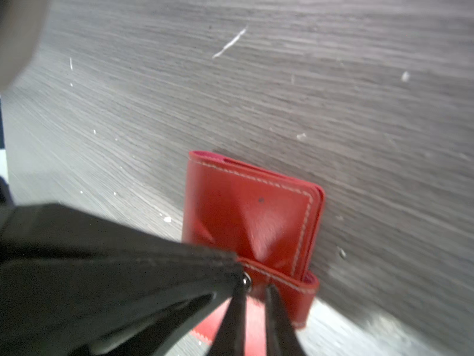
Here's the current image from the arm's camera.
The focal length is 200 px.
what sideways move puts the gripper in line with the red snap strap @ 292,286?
Right by 1.3 centimeters
